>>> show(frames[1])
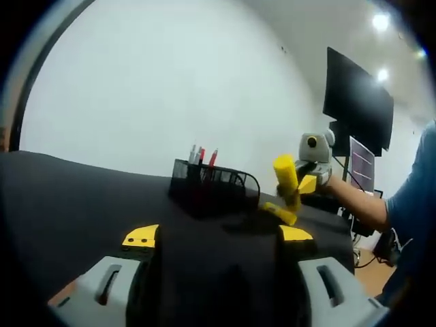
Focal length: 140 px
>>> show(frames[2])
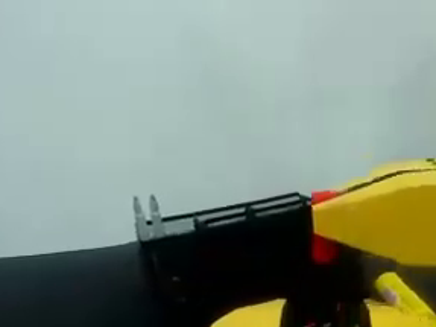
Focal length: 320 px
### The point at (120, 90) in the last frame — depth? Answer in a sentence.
The point at (120, 90) in the last frame is at a depth of 23.9 in.

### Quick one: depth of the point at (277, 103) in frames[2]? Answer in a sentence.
Along the camera's viewing axis, the point at (277, 103) in frames[2] is 27.3 in out.

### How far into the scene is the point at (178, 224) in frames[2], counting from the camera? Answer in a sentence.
The point at (178, 224) in frames[2] sits 14.3 in from the camera.

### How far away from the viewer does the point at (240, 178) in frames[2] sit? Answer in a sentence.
The camera sees the point at (240, 178) in frames[2] at a depth of 27.1 in.

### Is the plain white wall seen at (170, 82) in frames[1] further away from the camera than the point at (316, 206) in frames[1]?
no

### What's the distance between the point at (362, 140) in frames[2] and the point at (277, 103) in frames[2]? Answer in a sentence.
The distance separating the point at (362, 140) in frames[2] and the point at (277, 103) in frames[2] is roughly 10.0 in.

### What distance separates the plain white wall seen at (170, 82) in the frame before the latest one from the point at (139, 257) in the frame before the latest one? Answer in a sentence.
From the plain white wall seen at (170, 82) in the frame before the latest one to the point at (139, 257) in the frame before the latest one it is 26.0 in.

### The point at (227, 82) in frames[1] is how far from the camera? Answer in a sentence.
The distance between the lens and the point at (227, 82) in frames[1] is 29.4 in.

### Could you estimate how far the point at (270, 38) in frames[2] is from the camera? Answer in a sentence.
The camera sees the point at (270, 38) in frames[2] at a depth of 26.5 in.

